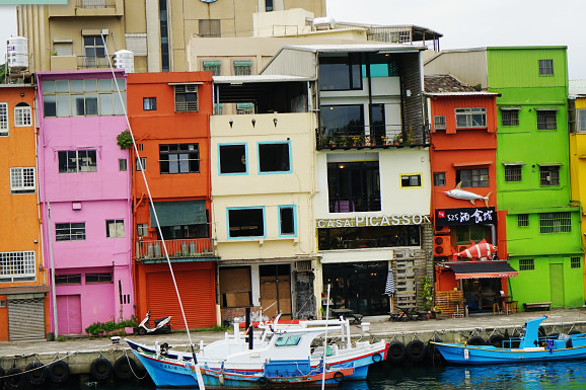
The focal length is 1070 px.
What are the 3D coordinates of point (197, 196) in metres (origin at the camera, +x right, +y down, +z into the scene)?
(-3.95, 0.04, 44.32)

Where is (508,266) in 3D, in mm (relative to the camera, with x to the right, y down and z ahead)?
(9111, 3045, 45280)

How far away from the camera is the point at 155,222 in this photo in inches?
1736

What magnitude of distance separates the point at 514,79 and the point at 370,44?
651cm

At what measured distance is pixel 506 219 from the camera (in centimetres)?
4630

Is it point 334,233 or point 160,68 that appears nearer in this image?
point 334,233

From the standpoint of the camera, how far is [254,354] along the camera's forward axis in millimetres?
37256

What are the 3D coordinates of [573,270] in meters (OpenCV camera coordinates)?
(12.20, 3.31, 46.54)

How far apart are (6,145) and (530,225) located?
22.4 metres

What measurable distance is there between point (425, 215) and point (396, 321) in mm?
4802

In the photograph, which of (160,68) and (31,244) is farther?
(160,68)

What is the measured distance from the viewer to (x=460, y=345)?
39703 mm

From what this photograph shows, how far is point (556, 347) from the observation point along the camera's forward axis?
40259 millimetres

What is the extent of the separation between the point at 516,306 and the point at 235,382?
14390 millimetres

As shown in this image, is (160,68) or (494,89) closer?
(494,89)

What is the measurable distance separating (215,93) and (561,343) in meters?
17.6

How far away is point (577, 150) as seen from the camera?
46979mm

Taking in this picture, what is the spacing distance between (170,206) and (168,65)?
25.1 metres

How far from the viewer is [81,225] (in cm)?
4378

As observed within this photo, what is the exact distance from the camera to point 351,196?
45.7 m

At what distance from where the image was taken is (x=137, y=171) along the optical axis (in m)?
44.2
